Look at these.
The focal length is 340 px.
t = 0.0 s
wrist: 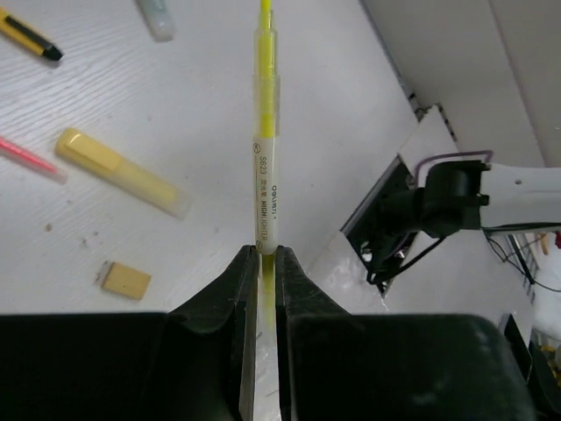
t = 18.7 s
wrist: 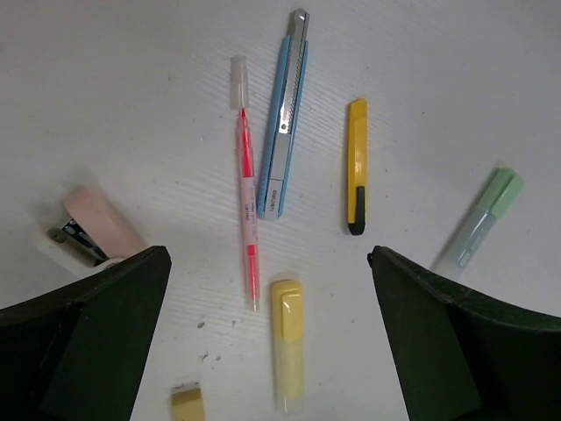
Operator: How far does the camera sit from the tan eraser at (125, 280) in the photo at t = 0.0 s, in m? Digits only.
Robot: 0.282
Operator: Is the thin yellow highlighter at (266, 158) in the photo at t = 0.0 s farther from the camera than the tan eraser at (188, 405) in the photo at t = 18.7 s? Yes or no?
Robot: No.
